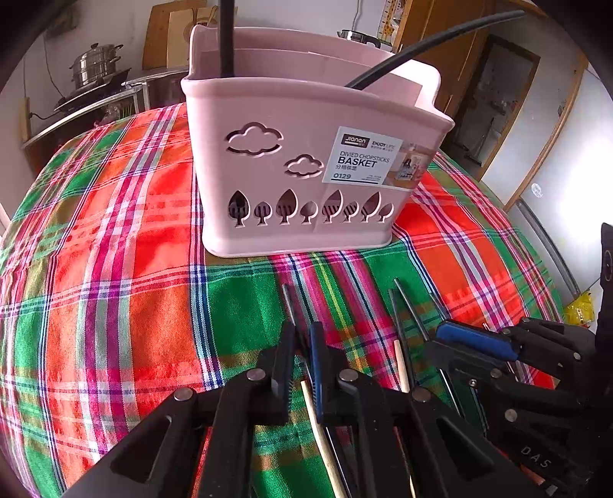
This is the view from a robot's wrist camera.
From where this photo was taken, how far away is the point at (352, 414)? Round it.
Roughly 6 cm.
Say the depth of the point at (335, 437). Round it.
Roughly 10 cm.
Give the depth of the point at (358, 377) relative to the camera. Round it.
Roughly 8 cm.
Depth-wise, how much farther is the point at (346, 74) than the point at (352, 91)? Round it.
Roughly 3 cm.
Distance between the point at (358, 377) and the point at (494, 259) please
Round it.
Roughly 23 cm.
